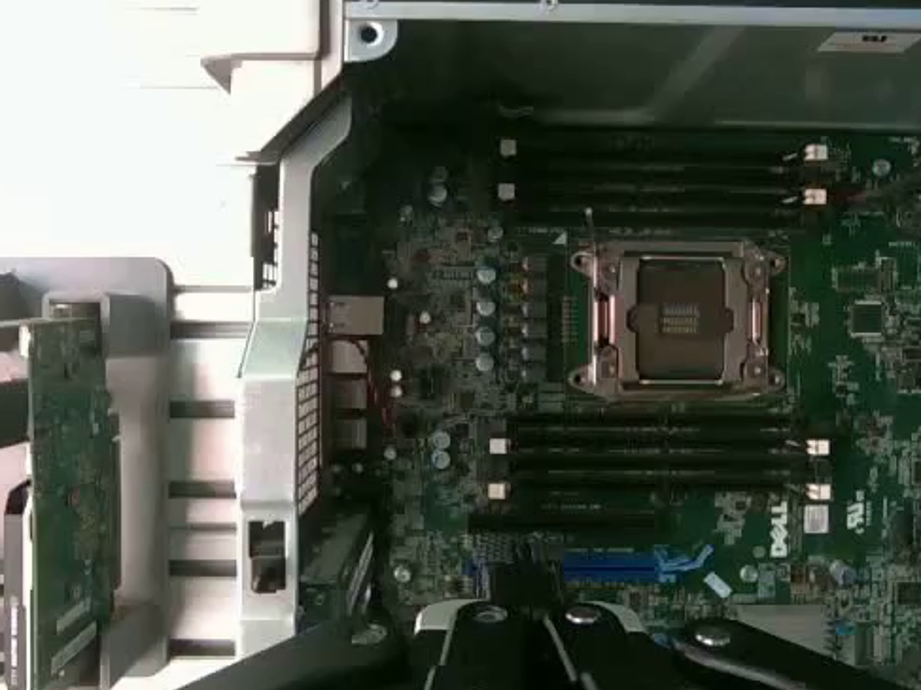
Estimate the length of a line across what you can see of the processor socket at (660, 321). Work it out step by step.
True span ≈ 8.3 cm
Opposite edges: (590, 321), (766, 321)
Span in pixels = 766 - 590 = 176 px
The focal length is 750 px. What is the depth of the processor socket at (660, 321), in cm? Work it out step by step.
Distance from the camera = focal length · true span / span in pixels = 750 · 8.3 / 176 = 35.4 cm
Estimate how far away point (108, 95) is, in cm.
37.1
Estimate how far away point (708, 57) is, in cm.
26.3
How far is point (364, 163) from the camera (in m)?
0.302
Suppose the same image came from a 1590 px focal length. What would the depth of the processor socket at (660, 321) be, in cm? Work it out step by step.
Distance from the camera = focal length · true span / span in pixels = 1590 · 8.3 / 176 = 75.0 cm
